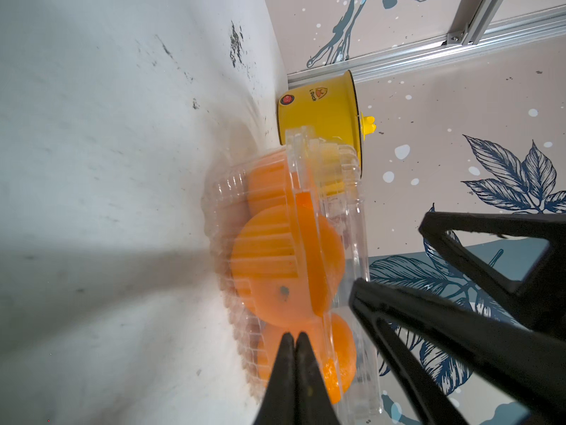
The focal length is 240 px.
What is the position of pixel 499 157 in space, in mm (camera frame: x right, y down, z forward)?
(421, -100, 442)

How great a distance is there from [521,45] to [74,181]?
2.611 ft

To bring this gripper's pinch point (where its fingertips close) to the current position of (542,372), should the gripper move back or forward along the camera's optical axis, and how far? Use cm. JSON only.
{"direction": "back", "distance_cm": 4.2}

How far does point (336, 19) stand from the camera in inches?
18.98

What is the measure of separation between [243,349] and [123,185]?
0.439 feet

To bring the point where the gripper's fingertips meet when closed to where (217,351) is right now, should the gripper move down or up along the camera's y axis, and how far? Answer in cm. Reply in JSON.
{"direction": "down", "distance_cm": 2.6}

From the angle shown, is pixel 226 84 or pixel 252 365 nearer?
pixel 252 365

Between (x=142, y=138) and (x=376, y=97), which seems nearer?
(x=142, y=138)

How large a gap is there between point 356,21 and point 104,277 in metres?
0.607

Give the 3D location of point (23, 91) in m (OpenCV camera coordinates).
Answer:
(-0.066, -0.029, 0.063)

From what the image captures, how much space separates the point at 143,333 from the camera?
0.308 ft

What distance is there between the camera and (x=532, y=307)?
12.9 cm

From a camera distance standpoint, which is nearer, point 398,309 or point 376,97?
point 398,309

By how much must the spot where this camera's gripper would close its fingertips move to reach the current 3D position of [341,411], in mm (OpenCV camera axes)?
(31, 63, 48)

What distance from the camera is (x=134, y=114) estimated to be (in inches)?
3.79

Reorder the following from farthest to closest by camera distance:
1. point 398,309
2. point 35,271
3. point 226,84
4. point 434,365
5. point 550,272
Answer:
point 434,365
point 226,84
point 550,272
point 398,309
point 35,271

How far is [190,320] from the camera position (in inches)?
4.79

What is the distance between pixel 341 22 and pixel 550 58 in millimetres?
445

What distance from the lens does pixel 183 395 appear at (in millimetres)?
111

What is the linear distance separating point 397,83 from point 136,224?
639 mm

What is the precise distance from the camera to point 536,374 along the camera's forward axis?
0.177 ft

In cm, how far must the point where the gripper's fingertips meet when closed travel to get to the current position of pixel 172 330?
5.5

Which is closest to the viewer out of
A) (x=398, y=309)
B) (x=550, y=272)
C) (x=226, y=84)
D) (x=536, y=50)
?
(x=398, y=309)

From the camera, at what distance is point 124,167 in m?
0.090

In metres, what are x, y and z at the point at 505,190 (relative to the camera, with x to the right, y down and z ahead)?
(0.414, -0.038, 0.425)

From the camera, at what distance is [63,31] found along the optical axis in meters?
0.074

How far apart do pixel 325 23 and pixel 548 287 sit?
0.551 m
